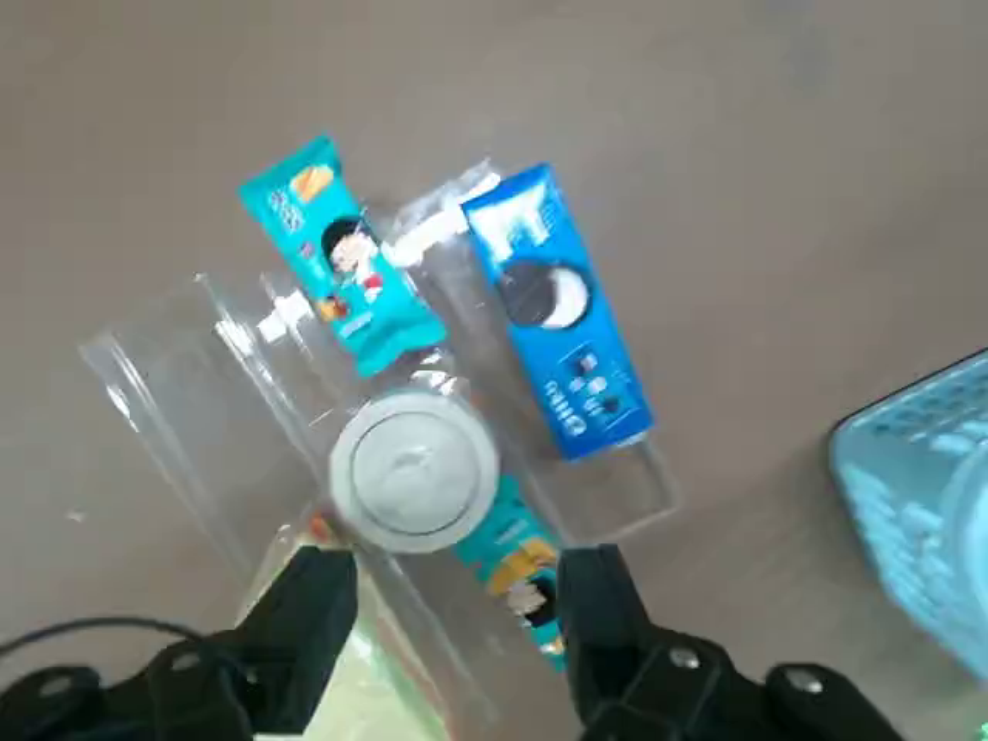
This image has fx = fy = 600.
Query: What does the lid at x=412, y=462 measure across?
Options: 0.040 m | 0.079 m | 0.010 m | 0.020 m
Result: 0.079 m
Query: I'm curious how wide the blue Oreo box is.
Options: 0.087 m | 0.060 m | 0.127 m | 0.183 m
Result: 0.060 m
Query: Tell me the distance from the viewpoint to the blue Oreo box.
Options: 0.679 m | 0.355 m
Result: 0.355 m
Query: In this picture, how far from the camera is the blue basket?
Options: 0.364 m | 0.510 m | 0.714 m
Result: 0.364 m
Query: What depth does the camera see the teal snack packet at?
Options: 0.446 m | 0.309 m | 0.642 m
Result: 0.309 m
